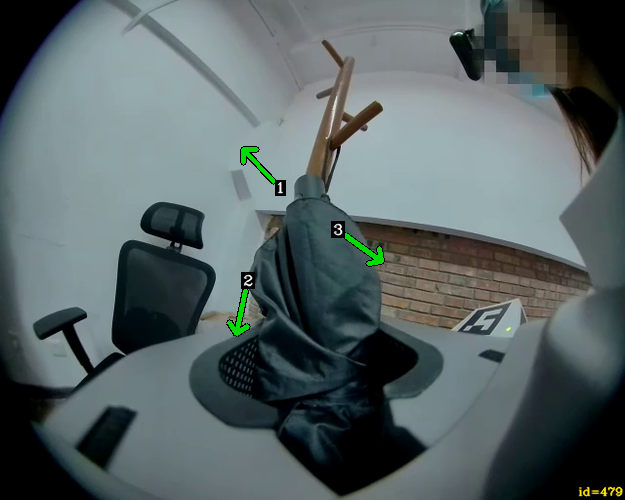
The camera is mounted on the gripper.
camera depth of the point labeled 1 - 95 cm
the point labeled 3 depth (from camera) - 78 cm
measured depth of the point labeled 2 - 7 cm
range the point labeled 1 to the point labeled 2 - 129 cm
